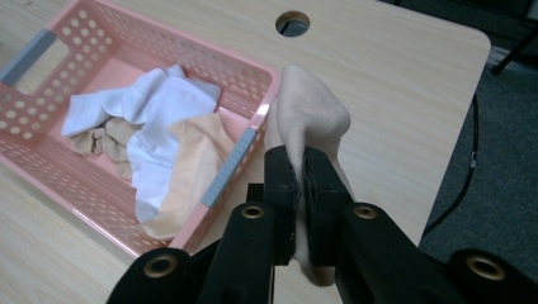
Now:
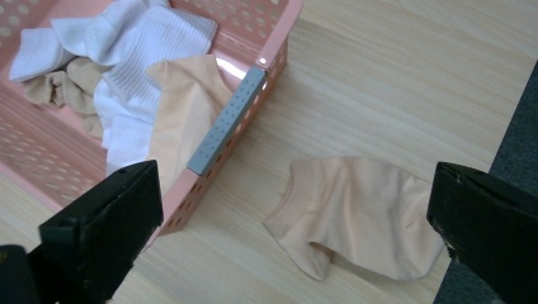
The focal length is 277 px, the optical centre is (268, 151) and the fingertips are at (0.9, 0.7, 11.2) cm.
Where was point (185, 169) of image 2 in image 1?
[199, 203]
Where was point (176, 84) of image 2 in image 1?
[190, 137]
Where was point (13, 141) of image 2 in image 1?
[67, 183]
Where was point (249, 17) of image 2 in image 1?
[245, 85]
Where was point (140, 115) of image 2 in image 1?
[162, 161]
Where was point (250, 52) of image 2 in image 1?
[246, 109]
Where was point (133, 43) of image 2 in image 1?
[157, 106]
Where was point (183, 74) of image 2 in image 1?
[195, 129]
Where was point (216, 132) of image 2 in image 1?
[221, 176]
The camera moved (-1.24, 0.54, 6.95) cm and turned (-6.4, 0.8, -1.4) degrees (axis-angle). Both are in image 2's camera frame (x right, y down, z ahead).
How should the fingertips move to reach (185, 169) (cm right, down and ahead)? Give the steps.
Match in image 1: (199, 203)
Lens distortion: small
Corrected for the turn = (199, 203) rotated by (6.4, -0.8, 1.4) degrees = (195, 170)
Disparity in x = 195 - 185 = 10 px
Pixels from centre = 195 - 268 = -73 px
Depth = (focal length × move right - pixels from centre × move ahead) / disparity = (277 × (-1.24) - (-73) × 6.95) / 10 = (-343.48 - (-507.35)) / 10 = 163.87 / 10 = 16.4 cm
Right of the camera = (x - centre x) × depth / focal length = (185 - 268) × 16.4 / 277 = -4.9 cm
Down from the camera = (y - centre y) × depth / focal length = (169 - 151) × 16.4 / 277 = 1.1 cm
From the fingertips = (right, down, depth) - fingertips = (-4.9, 1.1, 16.4) - (0.9, 0.7, 11.2) = (-5.8, 0.4, 5.2) cm
Is that point where the fingertips would close? no
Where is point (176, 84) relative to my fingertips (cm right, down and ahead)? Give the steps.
Match in image 1: (190, 137)
Lens distortion: small
Corrected for the turn = (190, 137) rotated by (6.4, -0.8, 1.4) degrees = (186, 104)
Disparity in y = 104 - 84 = 20 px
Pixels from centre = 104 - 151 = -47 px
Depth = (focal length × move down - pixels from centre × move ahead) / disparity = (277 × 0.54 - (-47) × 6.95) / 20 = (149.58 - (-326.65)) / 20 = 476.23 / 20 = 23.8 cm
Right of the camera = (x - centre x) × depth / focal length = (176 - 268) × 23.8 / 277 = -7.9 cm
Down from the camera = (y - centre y) × depth / focal length = (84 - 151) × 23.8 / 277 = -5.8 cm
From the fingertips = (right, down, depth) - fingertips = (-7.9, -5.8, 23.8) - (0.9, 0.7, 11.2) = (-8.8, -6.5, 12.6) cm
Is that point where the fingertips would close? no
